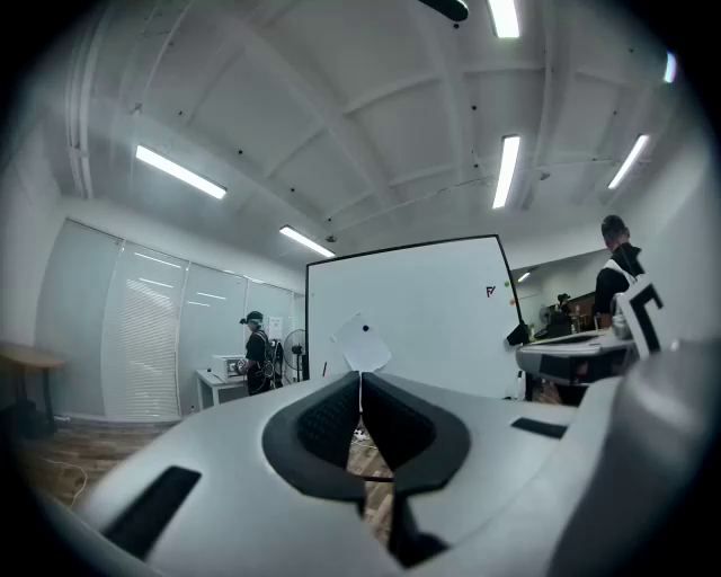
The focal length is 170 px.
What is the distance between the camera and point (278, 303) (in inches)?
147.80

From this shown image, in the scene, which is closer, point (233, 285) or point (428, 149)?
point (428, 149)

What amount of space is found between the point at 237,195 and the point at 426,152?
3.441 m

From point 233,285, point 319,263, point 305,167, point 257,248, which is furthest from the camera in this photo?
point 257,248

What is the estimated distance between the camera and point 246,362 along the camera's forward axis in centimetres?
173.9

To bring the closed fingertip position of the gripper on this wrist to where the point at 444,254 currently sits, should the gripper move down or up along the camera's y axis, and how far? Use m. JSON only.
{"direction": "up", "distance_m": 0.248}

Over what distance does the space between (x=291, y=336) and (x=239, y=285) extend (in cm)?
163.7

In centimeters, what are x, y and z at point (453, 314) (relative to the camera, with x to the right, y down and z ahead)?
(48.0, 13.9, 81.2)

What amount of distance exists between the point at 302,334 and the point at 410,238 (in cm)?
356.4

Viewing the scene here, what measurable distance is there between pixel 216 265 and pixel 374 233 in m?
3.696

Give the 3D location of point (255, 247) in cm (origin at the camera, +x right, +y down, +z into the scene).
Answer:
(-234.5, -90.8, 337.6)

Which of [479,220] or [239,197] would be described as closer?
[239,197]

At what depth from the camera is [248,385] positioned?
5.503 feet

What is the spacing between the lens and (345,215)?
3.801 m

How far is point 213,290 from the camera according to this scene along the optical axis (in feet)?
8.022

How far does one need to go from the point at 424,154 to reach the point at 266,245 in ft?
12.320

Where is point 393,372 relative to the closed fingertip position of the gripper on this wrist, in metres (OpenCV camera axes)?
(0.162, 0.382, 0.705)

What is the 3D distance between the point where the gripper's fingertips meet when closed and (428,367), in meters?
0.823

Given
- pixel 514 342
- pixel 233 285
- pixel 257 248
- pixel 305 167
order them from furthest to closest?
pixel 257 248, pixel 233 285, pixel 305 167, pixel 514 342

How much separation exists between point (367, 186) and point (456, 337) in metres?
3.173

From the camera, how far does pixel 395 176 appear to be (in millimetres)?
2852

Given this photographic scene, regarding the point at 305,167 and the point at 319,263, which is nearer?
the point at 319,263

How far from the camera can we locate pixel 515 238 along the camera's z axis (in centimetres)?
310.2

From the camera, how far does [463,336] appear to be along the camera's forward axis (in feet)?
2.530

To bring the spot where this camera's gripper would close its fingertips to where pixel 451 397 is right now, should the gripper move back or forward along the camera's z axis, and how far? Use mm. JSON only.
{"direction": "back", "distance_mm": 43}

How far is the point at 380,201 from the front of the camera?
323.2cm

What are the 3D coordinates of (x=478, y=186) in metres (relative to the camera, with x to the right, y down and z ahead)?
(2.381, -2.065, 2.743)
